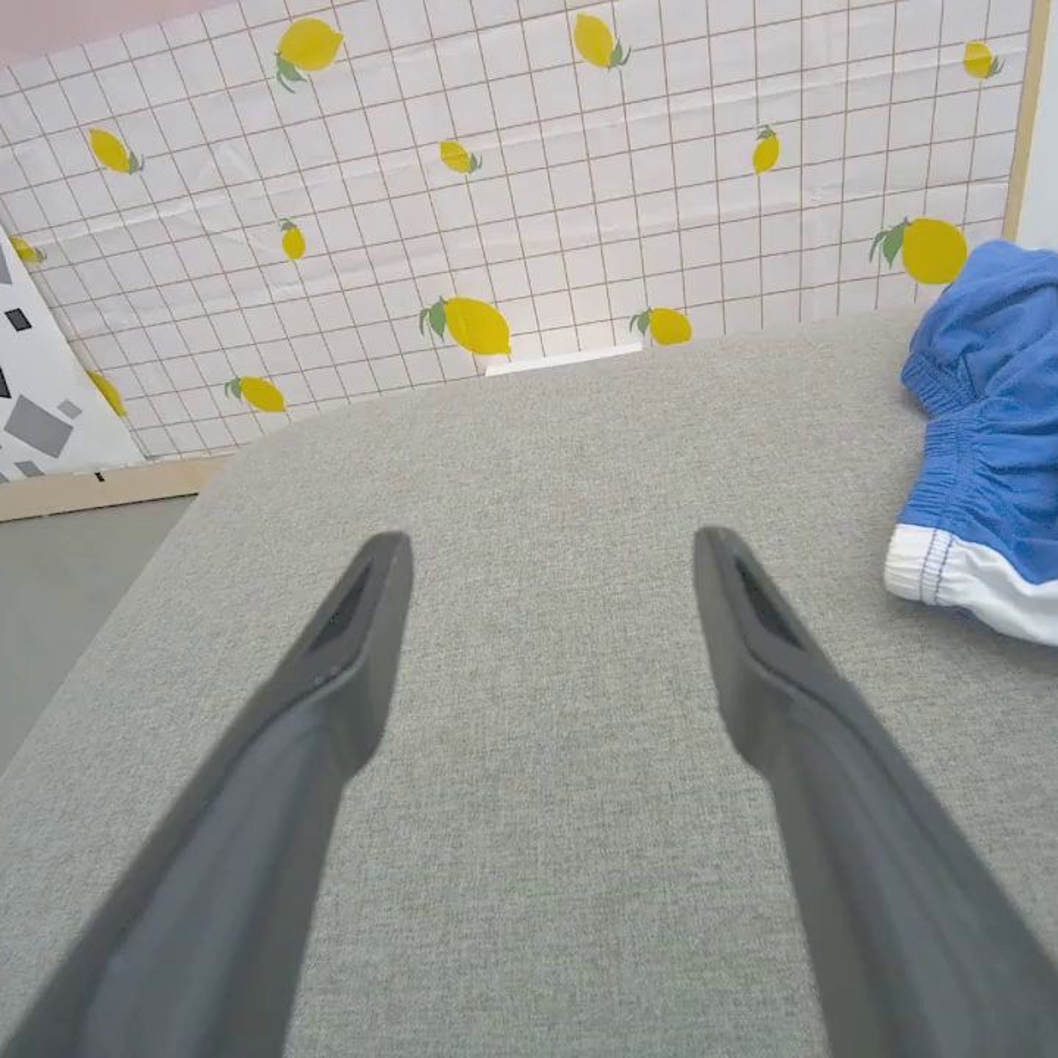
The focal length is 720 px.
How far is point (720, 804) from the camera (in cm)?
21.2
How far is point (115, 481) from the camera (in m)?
1.19
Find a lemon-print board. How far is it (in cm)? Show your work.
Pixel: (348, 200)
Endpoints: (21, 260), (1026, 45)
Size in pixels = sqrt((1026 - 21)^2 + (260 - 45)^2) = 1028 px
Real size ≈ 125.8 cm
Distance from the camera = focal length * real size / size in pixels = 720 * 125.8 / 1028 = 88.1 cm
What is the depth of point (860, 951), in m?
0.06
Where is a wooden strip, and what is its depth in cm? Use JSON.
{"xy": [1029, 93], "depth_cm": 78.1}
